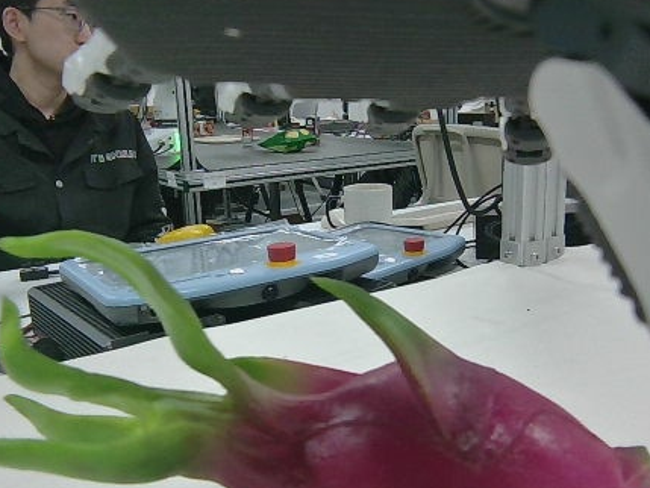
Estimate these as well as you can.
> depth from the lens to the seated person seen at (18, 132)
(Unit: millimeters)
~1391 millimeters.
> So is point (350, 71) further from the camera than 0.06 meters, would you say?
Yep.
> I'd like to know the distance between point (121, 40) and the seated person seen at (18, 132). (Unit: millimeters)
~1430 millimeters.
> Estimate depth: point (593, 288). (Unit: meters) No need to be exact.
~0.64 meters.
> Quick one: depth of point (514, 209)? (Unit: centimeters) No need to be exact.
~73 centimeters.
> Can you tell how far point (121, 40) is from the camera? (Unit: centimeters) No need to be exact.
~10 centimeters.
